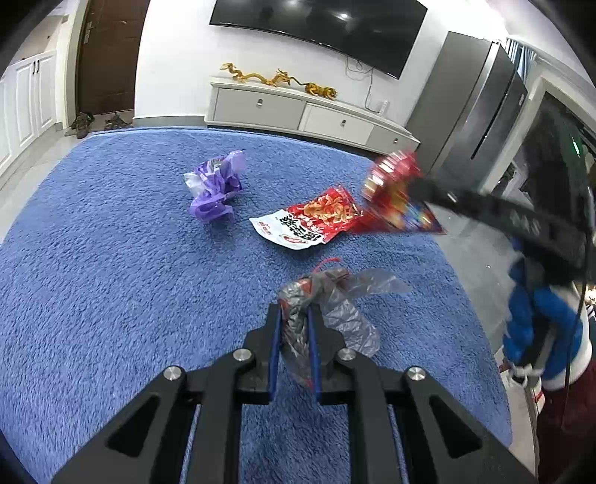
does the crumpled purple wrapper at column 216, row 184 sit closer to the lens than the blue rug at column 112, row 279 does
No.
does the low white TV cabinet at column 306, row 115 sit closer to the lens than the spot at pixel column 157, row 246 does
No.
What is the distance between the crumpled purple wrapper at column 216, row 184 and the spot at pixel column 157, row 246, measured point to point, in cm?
That's roughly 8.0 cm.
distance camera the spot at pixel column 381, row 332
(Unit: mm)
Depth: 179 mm.
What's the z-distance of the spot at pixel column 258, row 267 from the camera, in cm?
Depth: 18.9 cm.
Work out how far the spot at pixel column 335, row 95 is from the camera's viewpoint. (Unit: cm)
Depth: 141.8 cm.
